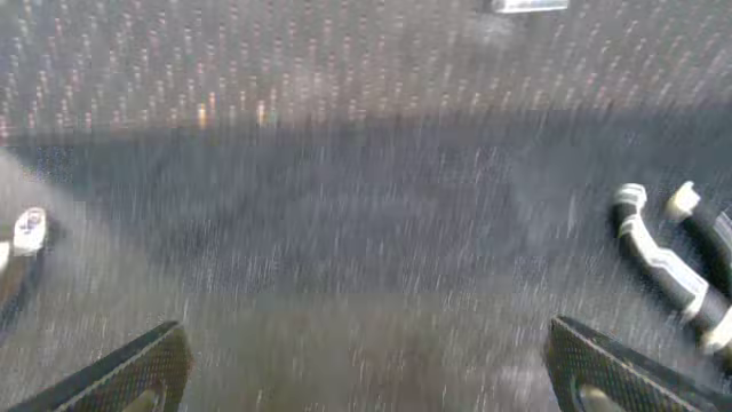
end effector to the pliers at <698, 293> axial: 10 cm.
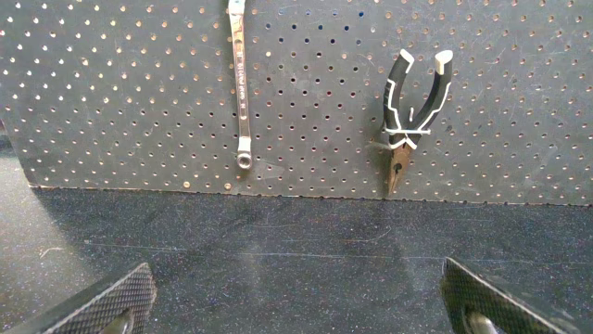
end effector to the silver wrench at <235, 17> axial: 23 cm.
